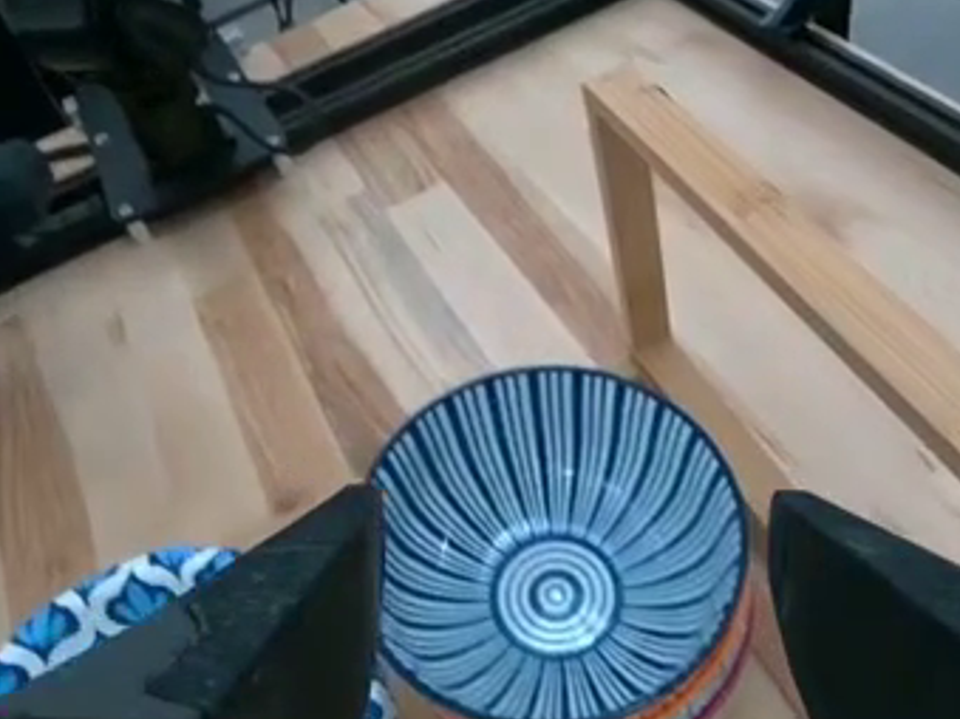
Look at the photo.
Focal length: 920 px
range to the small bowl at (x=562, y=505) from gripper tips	0.230 metres
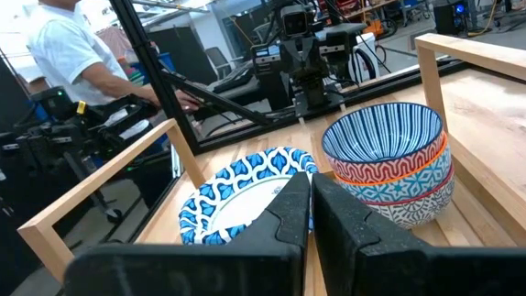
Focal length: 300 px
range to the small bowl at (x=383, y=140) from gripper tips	0.273 metres
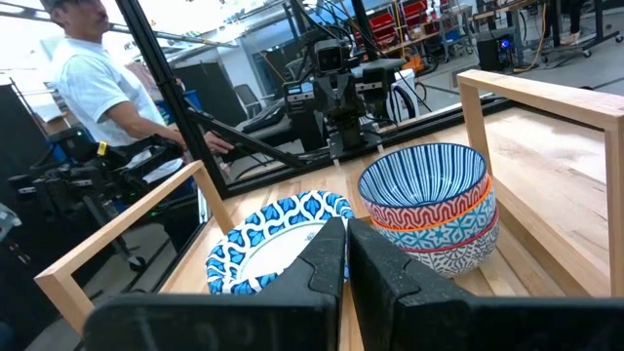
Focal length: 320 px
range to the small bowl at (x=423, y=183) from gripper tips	0.273 metres
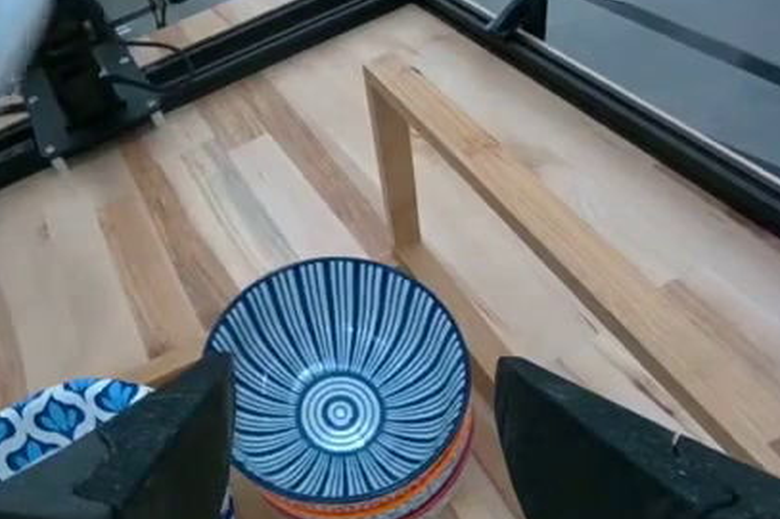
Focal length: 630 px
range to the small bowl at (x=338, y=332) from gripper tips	0.222 metres
